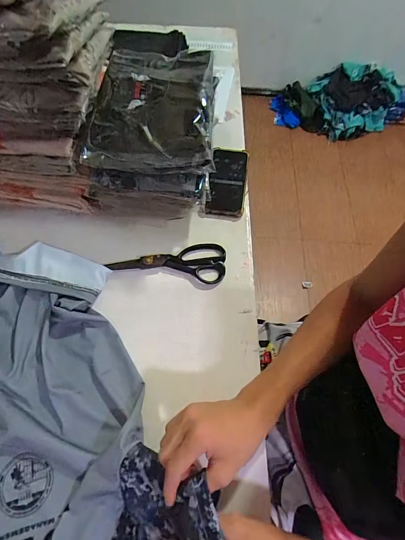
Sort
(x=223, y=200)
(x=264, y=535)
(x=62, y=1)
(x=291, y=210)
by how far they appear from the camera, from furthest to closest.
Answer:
(x=291, y=210), (x=223, y=200), (x=62, y=1), (x=264, y=535)

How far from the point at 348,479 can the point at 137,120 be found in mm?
590

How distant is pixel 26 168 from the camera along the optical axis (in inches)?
19.49

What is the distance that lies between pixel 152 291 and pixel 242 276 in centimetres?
15.5

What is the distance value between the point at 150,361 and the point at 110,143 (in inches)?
12.93

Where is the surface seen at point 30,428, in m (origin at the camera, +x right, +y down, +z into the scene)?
(-0.226, 0.208, 0.410)

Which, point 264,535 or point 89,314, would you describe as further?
point 89,314

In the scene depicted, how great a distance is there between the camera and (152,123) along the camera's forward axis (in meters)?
0.462

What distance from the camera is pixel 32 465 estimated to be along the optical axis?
402 mm

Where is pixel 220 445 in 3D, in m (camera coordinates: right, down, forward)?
(0.019, 0.180, 0.320)

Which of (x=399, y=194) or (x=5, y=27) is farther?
(x=399, y=194)

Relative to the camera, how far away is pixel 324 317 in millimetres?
409

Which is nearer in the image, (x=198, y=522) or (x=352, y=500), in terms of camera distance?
(x=198, y=522)

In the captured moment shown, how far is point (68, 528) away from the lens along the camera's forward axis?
36.8cm

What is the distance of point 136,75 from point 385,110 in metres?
1.791

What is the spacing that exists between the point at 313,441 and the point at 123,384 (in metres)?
0.289

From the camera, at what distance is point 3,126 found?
0.444 meters

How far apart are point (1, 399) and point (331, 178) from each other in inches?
71.78

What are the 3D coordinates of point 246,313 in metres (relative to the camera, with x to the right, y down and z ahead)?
(0.072, 0.070, 0.506)

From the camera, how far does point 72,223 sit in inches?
22.29

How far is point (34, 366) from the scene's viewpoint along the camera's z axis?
1.453ft

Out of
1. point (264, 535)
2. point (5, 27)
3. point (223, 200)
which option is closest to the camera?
point (264, 535)

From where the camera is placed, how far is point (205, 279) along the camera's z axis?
528 mm
